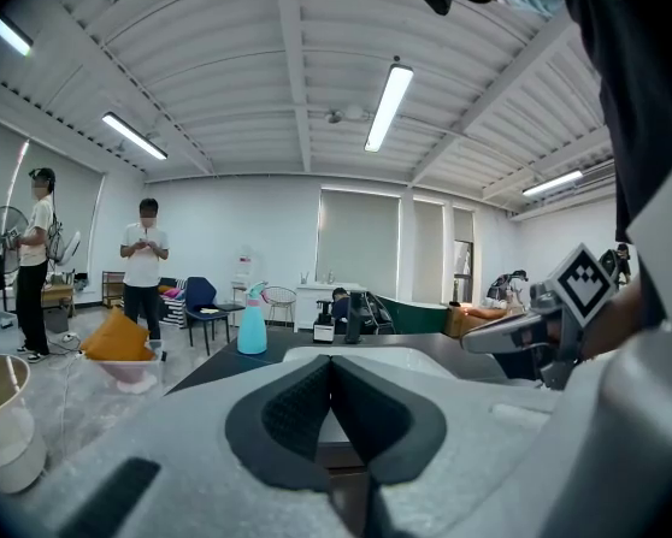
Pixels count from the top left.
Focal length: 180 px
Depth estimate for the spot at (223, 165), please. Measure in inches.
About 109.7 in.
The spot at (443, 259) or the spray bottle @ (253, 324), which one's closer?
That would be the spray bottle @ (253, 324).
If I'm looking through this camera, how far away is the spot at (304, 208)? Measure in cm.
314.4 cm.
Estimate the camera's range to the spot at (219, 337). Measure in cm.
217.4 cm.
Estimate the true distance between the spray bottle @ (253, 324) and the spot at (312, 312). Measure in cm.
Estimated: 221.0 cm.
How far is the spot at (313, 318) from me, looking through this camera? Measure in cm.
Roughly 262.4 cm.
